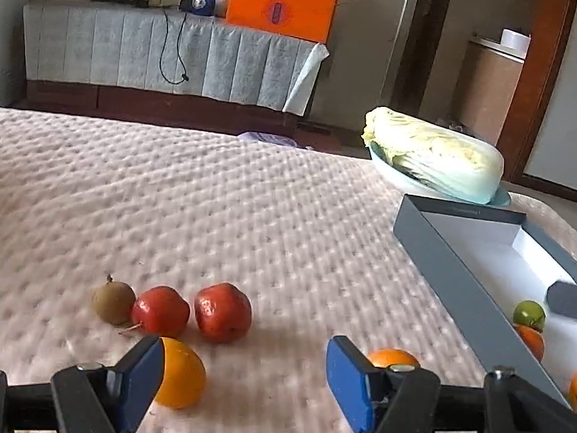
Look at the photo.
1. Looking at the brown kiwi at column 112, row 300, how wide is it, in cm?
I'd put it at 2.5 cm.
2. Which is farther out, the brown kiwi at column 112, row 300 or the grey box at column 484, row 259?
The grey box lies farther out.
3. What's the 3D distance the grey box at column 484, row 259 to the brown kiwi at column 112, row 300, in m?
Looks like 0.365 m.
